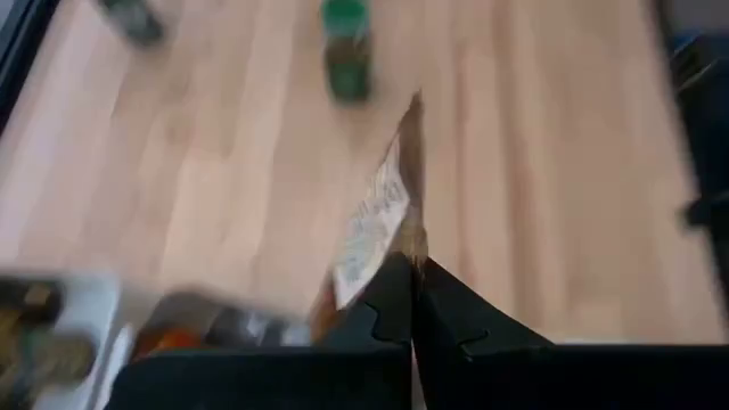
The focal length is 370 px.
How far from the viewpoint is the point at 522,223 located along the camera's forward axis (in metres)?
0.357

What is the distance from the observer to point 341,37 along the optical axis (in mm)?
303

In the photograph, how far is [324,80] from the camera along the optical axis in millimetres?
411

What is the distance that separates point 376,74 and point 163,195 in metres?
0.259

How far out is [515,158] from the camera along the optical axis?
379mm

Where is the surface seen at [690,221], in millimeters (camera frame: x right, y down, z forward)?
(314, 12, 355)

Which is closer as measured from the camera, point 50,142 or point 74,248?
point 74,248

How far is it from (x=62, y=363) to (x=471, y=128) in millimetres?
415

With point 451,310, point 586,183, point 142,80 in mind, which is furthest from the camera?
point 142,80

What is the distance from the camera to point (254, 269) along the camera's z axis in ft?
1.130

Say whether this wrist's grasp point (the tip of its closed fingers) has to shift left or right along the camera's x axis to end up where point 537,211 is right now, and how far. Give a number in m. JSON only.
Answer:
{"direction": "right", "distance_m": 0.156}

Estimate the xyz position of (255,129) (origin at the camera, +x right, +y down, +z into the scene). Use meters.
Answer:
(-0.119, -0.085, 0.392)

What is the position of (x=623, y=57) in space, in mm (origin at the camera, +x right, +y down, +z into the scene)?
(294, -174, 419)

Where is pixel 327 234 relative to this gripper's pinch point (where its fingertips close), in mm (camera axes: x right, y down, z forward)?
(-48, 5, 246)

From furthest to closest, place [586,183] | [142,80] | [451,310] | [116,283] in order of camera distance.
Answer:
[142,80] → [586,183] → [116,283] → [451,310]

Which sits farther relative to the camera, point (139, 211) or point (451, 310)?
point (139, 211)

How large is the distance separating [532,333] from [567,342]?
316 millimetres

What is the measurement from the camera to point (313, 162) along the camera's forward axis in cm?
37.9

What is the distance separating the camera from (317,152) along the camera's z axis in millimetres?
383

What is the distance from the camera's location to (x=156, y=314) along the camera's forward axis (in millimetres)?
255

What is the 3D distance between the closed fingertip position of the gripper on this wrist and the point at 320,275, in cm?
24.3

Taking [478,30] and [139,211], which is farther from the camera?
[478,30]

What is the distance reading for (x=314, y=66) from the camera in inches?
16.41

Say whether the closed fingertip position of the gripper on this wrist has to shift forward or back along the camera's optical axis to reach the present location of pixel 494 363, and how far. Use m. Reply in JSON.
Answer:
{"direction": "back", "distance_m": 0.063}

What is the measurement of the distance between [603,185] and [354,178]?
0.251 meters

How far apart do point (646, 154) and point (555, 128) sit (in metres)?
0.095

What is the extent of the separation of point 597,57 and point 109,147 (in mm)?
547
